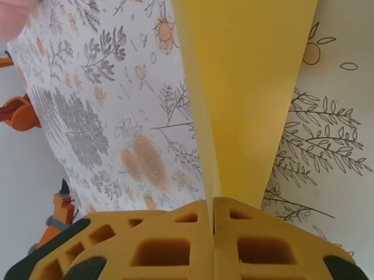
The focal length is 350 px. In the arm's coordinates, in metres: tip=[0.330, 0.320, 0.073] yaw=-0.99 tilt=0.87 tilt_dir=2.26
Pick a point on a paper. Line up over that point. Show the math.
Paper: pixel (245, 11)
Going straight down, the gripper lands at: (337, 129)
Gap right in the picture ≈ -0.041 m
Gap up in the picture ≈ 0.035 m
Picture right, in the arm's axes = (cos(yaw), sin(yaw)) = (cos(-0.99), sin(-0.99)) = (0.549, -0.836)
Picture up, in the arm's axes = (-sin(yaw), cos(yaw)) = (0.836, 0.549)
Move = gap right × picture right + gap up × picture up = -0.041 × (0.549, -0.836) + 0.035 × (0.836, 0.549) = (0.007, 0.053) m
Target = tip + move = (0.330, 0.320) + (0.007, 0.053) = (0.337, 0.373) m
Distance to move = √(0.007² + 0.053²) = 0.053 m
Lined up to begin with (within 0.02 m)? 0.053 ≥ 0.02, so no
